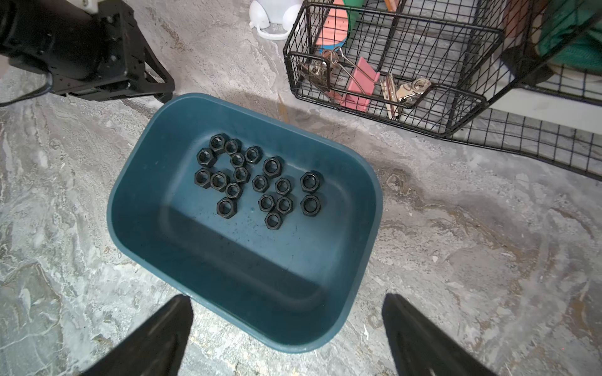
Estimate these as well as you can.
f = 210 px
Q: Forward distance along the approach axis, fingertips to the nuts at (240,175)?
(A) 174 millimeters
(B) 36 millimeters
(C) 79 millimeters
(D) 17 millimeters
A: (A)
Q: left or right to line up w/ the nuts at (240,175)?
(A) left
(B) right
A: (A)
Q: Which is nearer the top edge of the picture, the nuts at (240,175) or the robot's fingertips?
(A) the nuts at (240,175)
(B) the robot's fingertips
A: (A)
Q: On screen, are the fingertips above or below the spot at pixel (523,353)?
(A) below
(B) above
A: (B)
